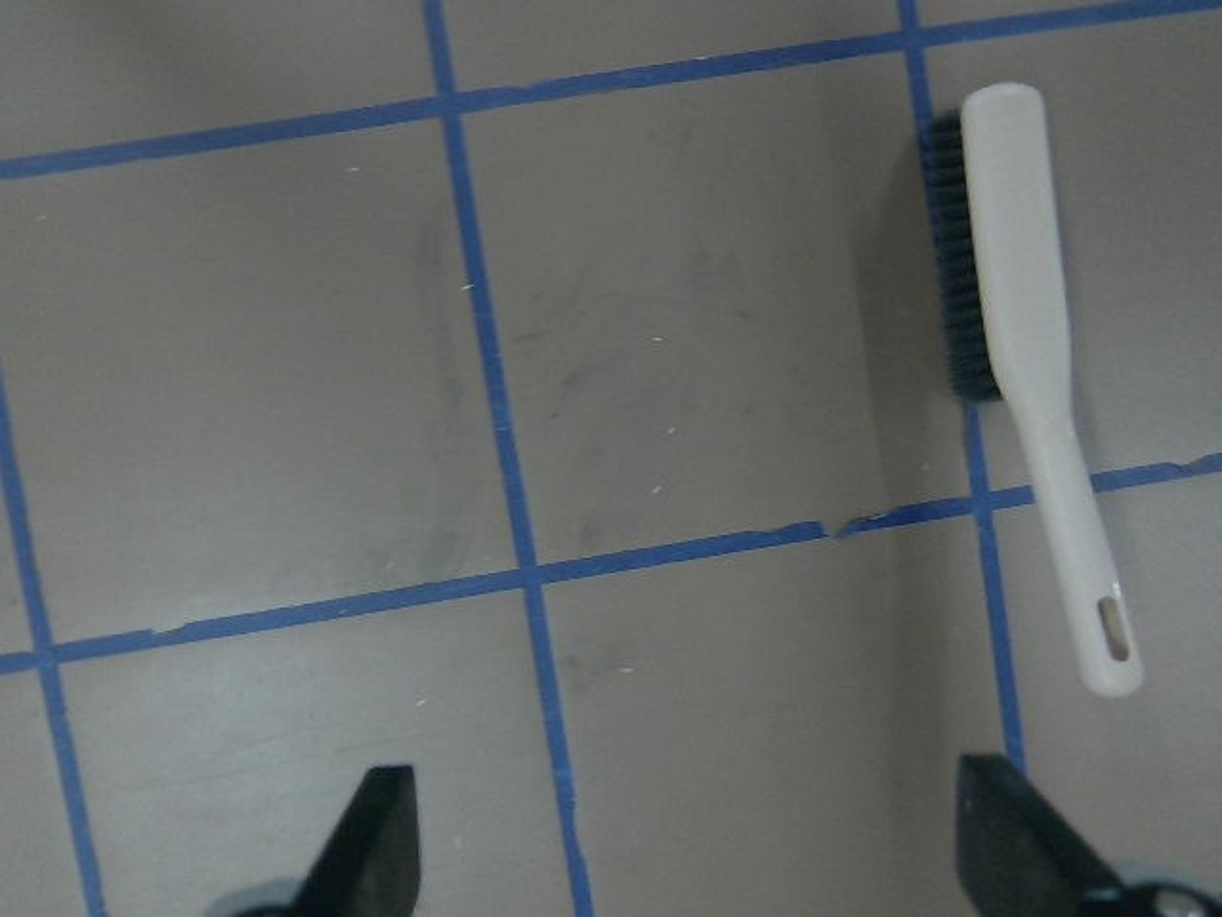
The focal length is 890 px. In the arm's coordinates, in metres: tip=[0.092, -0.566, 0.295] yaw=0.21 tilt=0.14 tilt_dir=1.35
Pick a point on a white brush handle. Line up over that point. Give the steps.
White brush handle: pixel (1016, 237)
Where the gripper would land: (612, 587)
Error right in the picture ≈ 0.190 m
Error up in the picture ≈ 0.163 m
Picture right, in the arm's axes = (cos(yaw), sin(yaw)) = (cos(0.21), sin(0.21)) = (0.978, 0.208)
Picture up, in the arm's axes = (-sin(yaw), cos(yaw)) = (-0.208, 0.978)
Move = error right * picture right + error up * picture up = 0.190 * (0.978, 0.208) + 0.163 * (-0.208, 0.978) = (0.152, 0.199) m
Target = tip + move = (0.092, -0.566) + (0.152, 0.199) = (0.244, -0.367) m
Distance to move = sqrt(0.152^2 + 0.199^2) = 0.250 m
Already lined up (within 0.02 m)? 0.250 >= 0.02, so no
